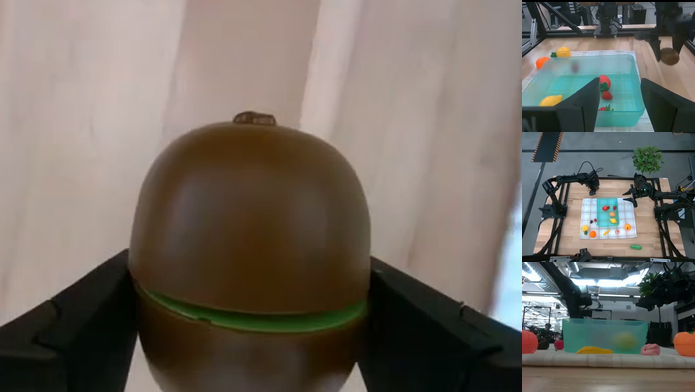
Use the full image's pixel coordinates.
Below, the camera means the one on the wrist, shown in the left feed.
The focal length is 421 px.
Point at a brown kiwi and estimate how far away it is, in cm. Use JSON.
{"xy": [249, 269], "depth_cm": 7.0}
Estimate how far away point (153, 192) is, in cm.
8.2
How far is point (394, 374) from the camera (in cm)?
7.7
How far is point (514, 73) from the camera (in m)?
0.138
